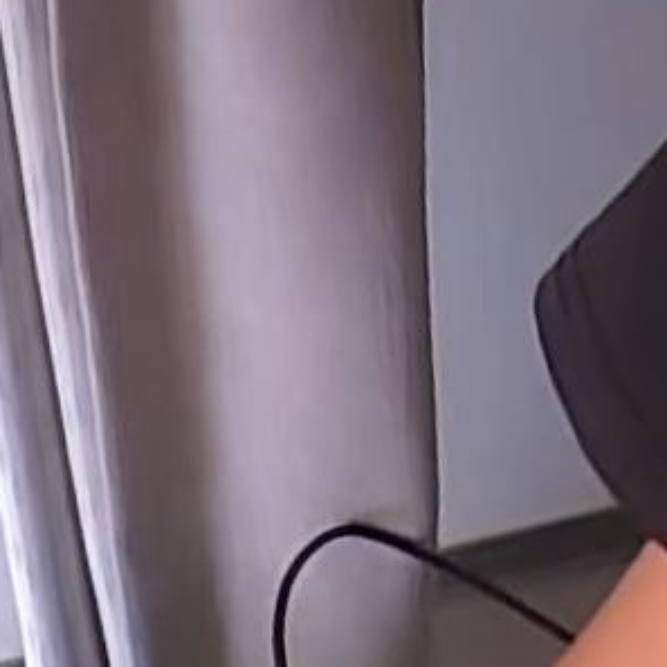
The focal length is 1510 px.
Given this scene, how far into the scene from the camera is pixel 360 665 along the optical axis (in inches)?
30.85

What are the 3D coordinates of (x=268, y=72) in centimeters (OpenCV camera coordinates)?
(-2.3, -9.3, 53.8)

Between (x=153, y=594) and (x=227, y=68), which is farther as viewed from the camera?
(x=153, y=594)

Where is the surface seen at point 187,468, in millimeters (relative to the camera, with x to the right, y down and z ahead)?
(-62, 57, 646)

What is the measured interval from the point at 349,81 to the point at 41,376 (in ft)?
0.62

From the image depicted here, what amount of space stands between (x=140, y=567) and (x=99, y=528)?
2.5 centimetres

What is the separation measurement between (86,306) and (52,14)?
13.3 cm

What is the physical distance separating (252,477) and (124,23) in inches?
8.89

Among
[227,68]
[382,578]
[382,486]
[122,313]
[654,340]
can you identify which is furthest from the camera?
[382,578]

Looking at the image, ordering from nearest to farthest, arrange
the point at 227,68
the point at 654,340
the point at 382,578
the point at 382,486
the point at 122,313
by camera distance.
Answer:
1. the point at 654,340
2. the point at 227,68
3. the point at 122,313
4. the point at 382,486
5. the point at 382,578

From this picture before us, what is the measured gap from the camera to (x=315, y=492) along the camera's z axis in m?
0.66

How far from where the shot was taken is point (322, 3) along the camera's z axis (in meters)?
0.53

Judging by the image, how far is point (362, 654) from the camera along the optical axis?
0.78 metres

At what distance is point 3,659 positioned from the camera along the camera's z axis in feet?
3.86

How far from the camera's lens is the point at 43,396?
646 millimetres

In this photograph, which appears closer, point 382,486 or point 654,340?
point 654,340

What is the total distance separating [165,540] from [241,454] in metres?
0.06

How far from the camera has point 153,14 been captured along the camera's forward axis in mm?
503

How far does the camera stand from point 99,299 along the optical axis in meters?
0.58

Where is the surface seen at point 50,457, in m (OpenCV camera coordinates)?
(-0.125, 0.055, 0.665)

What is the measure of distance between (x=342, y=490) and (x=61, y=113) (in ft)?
0.74

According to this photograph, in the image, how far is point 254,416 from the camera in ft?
2.08

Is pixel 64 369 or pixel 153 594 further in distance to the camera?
pixel 153 594
